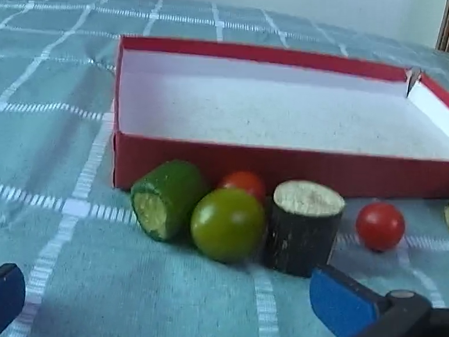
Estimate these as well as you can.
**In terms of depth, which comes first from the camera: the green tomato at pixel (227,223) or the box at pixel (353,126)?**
the green tomato

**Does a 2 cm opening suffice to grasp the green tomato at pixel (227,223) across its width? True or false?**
false

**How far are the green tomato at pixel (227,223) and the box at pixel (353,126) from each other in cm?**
22.0 cm

